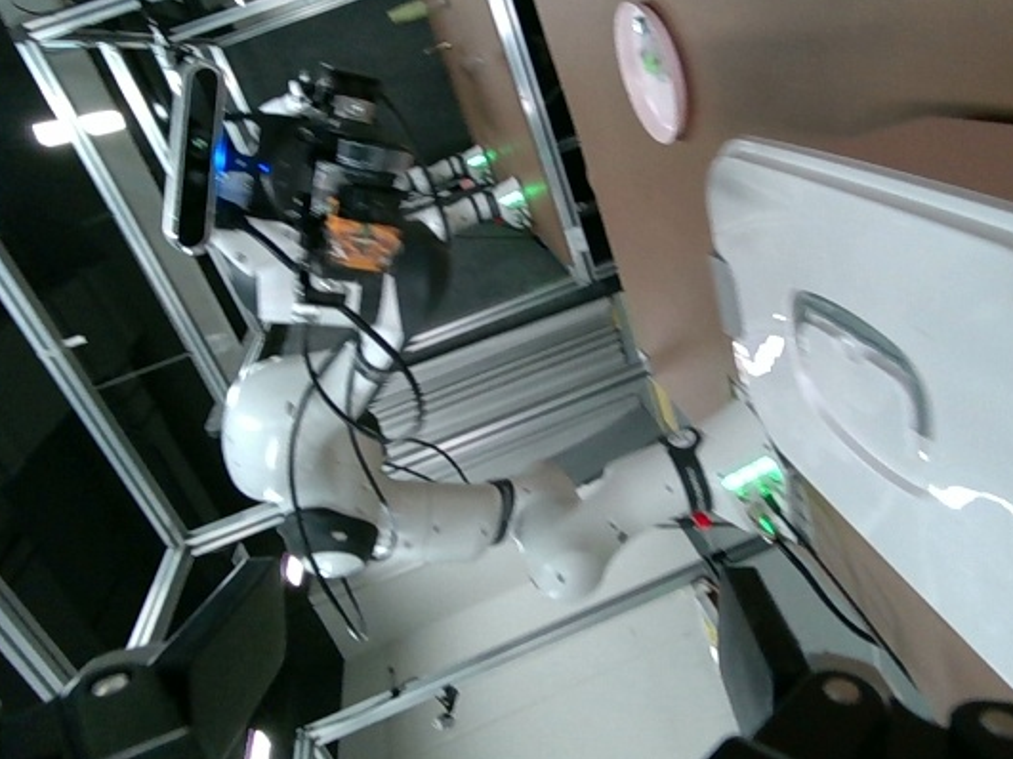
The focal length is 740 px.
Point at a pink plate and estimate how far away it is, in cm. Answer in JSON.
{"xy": [651, 69], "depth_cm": 92.8}
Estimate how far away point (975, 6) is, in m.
0.420
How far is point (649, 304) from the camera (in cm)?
147.9
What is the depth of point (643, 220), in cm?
129.2
